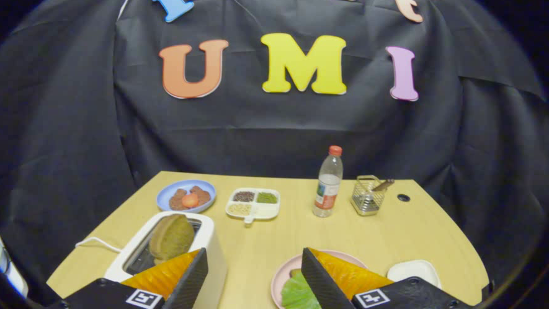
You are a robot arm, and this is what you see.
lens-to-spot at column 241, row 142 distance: 85.6cm.
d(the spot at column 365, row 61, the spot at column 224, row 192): 84.8cm.
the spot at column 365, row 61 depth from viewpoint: 71.8cm.
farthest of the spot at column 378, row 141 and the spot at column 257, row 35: The spot at column 378, row 141.
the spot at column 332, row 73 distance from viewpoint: 75.7cm.
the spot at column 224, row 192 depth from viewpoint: 66.1cm.
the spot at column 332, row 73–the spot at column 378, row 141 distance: 41.0cm.
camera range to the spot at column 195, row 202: 55.0cm.
